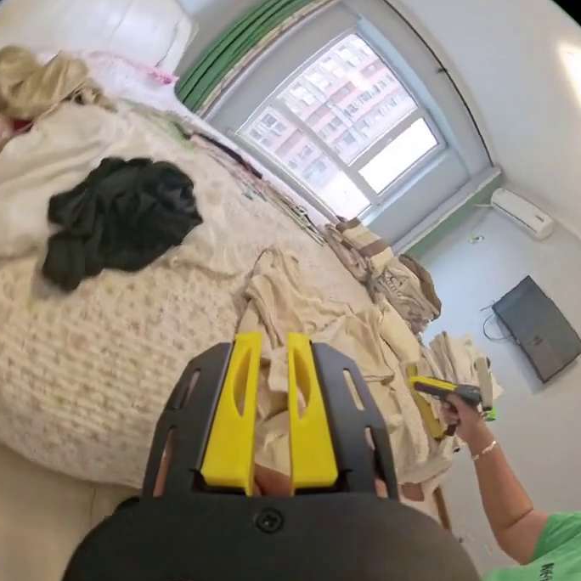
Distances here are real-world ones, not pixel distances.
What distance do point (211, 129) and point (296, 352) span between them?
5.227 feet

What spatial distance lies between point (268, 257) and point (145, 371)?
0.39m

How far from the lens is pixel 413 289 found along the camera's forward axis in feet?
3.44

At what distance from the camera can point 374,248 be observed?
121.4 cm

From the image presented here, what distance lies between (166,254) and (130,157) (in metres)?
0.23

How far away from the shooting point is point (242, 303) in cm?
37.3

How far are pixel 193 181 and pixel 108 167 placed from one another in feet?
0.43

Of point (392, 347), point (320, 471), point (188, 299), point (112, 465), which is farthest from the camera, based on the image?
point (392, 347)

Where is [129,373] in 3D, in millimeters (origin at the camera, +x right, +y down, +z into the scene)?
(-145, 69, 177)

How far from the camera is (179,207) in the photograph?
0.27m

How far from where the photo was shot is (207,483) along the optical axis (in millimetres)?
50

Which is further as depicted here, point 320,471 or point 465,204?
point 465,204

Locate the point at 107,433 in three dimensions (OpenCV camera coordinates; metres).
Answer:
(-0.165, 0.121, 0.150)

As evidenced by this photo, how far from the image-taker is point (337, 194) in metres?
2.75

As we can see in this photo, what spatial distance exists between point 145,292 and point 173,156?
417 mm

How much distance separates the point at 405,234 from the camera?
2.85m

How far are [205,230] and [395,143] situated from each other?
296.9 centimetres

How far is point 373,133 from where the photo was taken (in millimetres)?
2323

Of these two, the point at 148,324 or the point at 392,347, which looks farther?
the point at 392,347

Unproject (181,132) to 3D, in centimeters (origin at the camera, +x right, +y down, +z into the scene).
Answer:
(-41.9, -65.6, 81.0)

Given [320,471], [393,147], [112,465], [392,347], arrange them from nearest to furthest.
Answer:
[320,471] → [112,465] → [392,347] → [393,147]

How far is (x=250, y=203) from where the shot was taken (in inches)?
32.09

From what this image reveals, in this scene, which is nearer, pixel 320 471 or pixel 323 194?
pixel 320 471
